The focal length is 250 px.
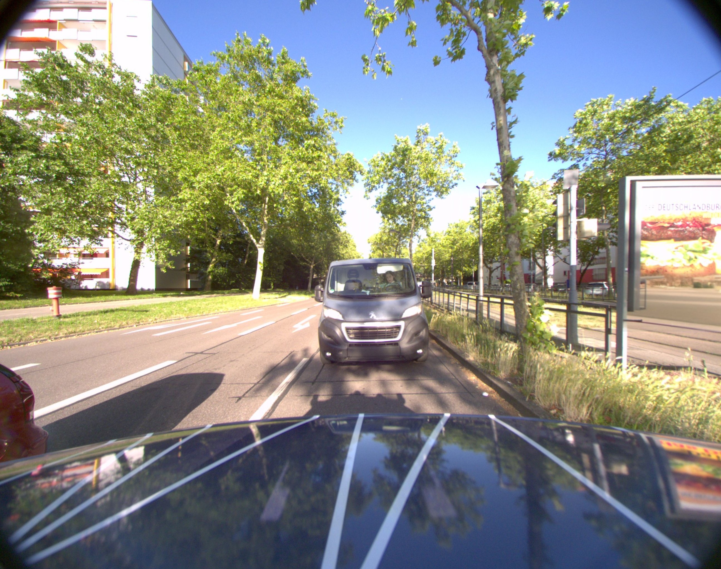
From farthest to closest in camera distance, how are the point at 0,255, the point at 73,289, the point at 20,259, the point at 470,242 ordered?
the point at 470,242, the point at 73,289, the point at 20,259, the point at 0,255

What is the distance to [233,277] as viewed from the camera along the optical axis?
3700 centimetres

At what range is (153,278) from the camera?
3483 centimetres

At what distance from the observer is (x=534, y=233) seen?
4178mm

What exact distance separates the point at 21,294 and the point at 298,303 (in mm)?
16170

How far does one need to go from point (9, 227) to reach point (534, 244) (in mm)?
23741

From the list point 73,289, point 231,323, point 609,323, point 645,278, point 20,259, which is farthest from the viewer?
point 73,289

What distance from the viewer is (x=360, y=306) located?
469 cm

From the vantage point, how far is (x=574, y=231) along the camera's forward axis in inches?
216

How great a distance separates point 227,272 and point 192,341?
30586 millimetres

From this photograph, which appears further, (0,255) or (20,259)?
(20,259)

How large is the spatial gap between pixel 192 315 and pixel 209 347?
7.90 meters

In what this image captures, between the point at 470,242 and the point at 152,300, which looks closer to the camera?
the point at 152,300

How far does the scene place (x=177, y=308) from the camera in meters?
14.8

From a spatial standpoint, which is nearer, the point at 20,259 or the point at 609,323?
the point at 609,323

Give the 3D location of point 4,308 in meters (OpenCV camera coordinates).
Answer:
(-17.10, 1.00, 12.12)

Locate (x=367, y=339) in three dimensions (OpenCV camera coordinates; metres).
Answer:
(0.09, 0.84, 4.10)

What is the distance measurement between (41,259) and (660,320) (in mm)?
24987

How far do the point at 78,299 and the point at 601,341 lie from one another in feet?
85.9

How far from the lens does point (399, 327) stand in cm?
425

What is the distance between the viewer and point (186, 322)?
12.7m

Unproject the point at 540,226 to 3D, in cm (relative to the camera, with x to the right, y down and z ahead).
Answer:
(296, -100, 419)

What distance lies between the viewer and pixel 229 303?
1882cm
